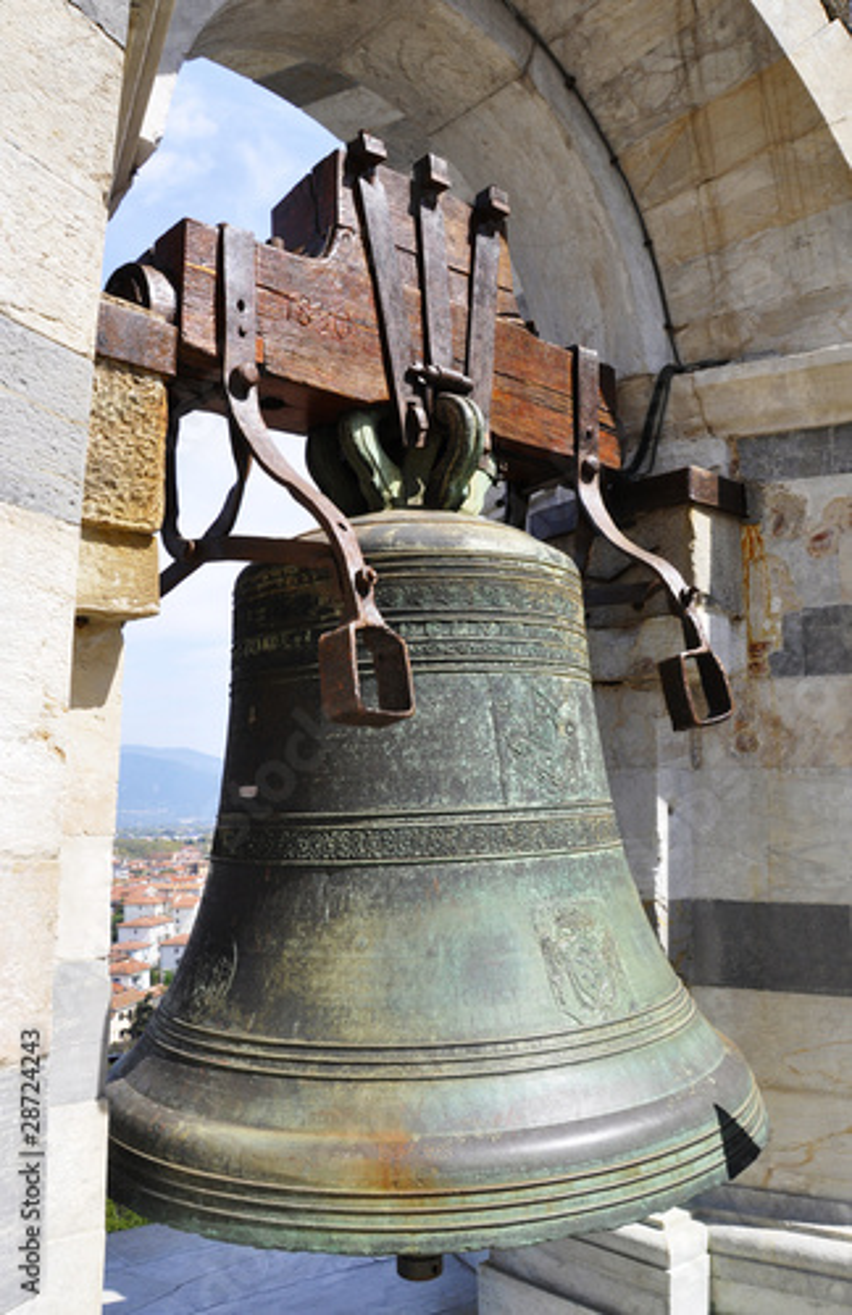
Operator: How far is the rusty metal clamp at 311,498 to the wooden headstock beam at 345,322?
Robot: 2.0 feet
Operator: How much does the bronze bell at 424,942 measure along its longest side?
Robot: 4.2 feet
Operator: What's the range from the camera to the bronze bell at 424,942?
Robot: 9.4 feet
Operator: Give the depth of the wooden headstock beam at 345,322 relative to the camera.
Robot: 11.0 feet
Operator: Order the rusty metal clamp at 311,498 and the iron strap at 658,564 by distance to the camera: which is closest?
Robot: the rusty metal clamp
